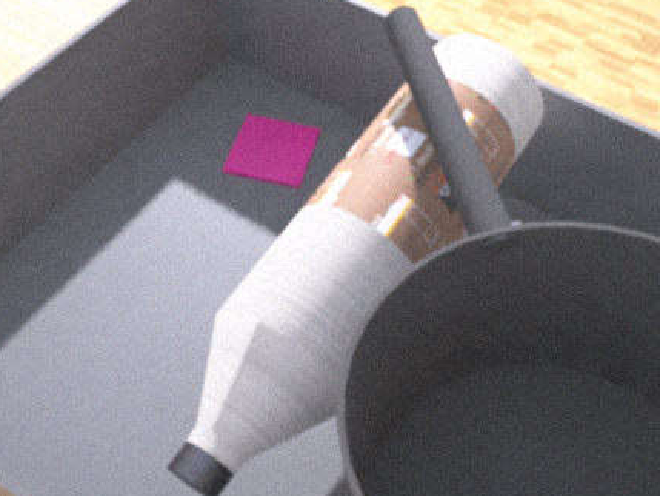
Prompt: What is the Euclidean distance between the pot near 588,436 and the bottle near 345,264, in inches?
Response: 6.4 in

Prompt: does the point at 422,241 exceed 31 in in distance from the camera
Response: No

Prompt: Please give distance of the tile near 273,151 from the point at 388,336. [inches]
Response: 12.3 in

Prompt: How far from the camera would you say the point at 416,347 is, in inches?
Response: 14.7 in

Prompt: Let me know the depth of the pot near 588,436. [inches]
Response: 15.2 in

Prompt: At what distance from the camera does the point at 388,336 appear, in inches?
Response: 13.5 in

